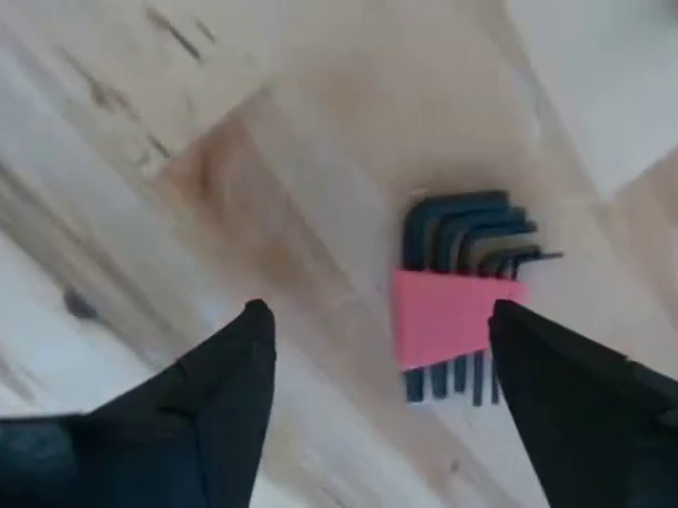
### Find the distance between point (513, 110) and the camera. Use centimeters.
11.5

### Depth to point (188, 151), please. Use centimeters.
10.9

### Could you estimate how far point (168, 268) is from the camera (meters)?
0.116

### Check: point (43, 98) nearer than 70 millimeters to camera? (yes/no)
No

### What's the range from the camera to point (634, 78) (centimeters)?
11.6

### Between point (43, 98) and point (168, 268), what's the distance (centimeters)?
4.7

